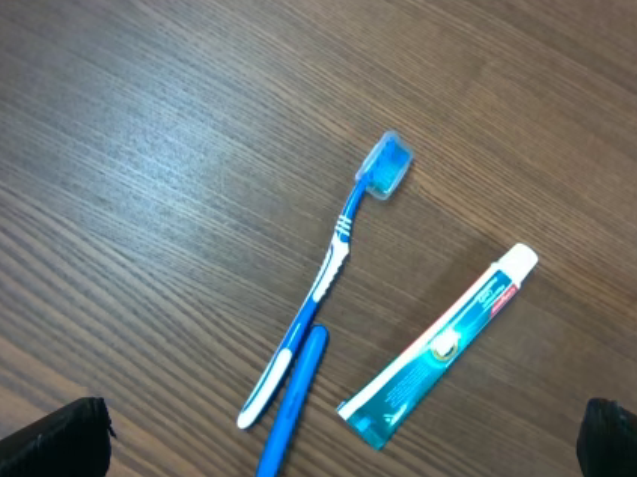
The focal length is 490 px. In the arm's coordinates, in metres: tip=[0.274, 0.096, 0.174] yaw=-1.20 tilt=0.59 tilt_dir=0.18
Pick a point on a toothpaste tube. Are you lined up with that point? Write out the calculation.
Toothpaste tube: pixel (378, 408)
Going straight down, the gripper lands at: (305, 349)
Error right in the image ≈ 0.042 m
Error up in the image ≈ -0.032 m
Image right, in the arm's axes = (cos(yaw), sin(yaw)) = (cos(-1.20), sin(-1.20)) = (0.362, -0.932)
Image up, in the arm's axes = (-sin(yaw), cos(yaw)) = (0.932, 0.362)
Move = error right * image right + error up * image up = 0.042 * (0.362, -0.932) + (-0.032) * (0.932, 0.362) = (-0.015, -0.051) m
Target = tip + move = (0.274, 0.096) + (-0.015, -0.051) = (0.259, 0.045) m
Length of the move = sqrt((-0.015)^2 + (-0.051)^2) = 0.053 m
Lined up (within 0.02 m)? 0.053 >= 0.02, so no
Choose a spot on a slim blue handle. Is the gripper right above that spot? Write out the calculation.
Slim blue handle: pixel (283, 426)
Going straight down, the gripper lands at: (305, 349)
Error right in the image ≈ -0.010 m
Error up in the image ≈ -0.040 m
Image right, in the arm's axes = (cos(yaw), sin(yaw)) = (cos(-1.20), sin(-1.20)) = (0.362, -0.932)
Image up, in the arm's axes = (-sin(yaw), cos(yaw)) = (0.932, 0.362)
Move = error right * image right + error up * image up = -0.010 * (0.362, -0.932) + (-0.040) * (0.932, 0.362) = (-0.041, -0.005) m
Target = tip + move = (0.274, 0.096) + (-0.041, -0.005) = (0.233, 0.091) m
Length of the move = sqrt((-0.041)^2 + (-0.005)^2) = 0.041 m
Lined up (within 0.02 m)? 0.041 >= 0.02, so no
